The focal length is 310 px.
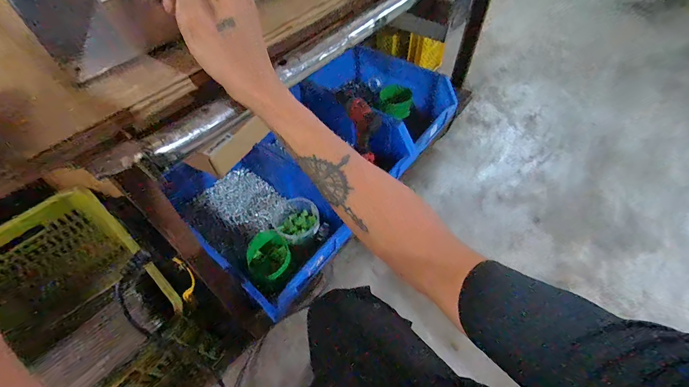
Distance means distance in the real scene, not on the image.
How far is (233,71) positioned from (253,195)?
0.680 metres

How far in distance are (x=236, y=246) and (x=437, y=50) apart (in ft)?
3.572

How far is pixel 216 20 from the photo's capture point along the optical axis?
0.772 feet

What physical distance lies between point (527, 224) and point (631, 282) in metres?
0.300

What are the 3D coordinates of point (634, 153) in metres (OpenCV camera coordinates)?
(1.070, -0.149, 1.156)

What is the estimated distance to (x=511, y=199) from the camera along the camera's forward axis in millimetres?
1098

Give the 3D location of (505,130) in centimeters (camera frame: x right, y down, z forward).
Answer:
(65.6, -25.9, 128.2)

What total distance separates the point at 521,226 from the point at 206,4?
1.093 m

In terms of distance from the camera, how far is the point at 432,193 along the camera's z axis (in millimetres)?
1127

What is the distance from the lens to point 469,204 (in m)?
1.099

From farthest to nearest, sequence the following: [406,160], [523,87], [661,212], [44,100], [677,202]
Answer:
[523,87], [677,202], [661,212], [406,160], [44,100]

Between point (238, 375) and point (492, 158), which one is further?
point (492, 158)

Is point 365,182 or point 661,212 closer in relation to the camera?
point 365,182

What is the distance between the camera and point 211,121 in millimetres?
296

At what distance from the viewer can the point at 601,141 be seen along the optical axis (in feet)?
4.052

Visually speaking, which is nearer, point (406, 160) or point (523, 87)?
point (406, 160)

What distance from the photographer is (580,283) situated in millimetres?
914

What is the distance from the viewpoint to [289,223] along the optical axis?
32.07 inches

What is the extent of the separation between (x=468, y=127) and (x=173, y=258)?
114.3 centimetres

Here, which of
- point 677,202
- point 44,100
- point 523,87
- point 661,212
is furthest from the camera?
point 523,87

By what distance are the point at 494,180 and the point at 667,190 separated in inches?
25.94

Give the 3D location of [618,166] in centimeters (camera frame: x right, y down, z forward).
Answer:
(104.6, -10.5, 119.7)

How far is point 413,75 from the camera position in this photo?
3.431 feet
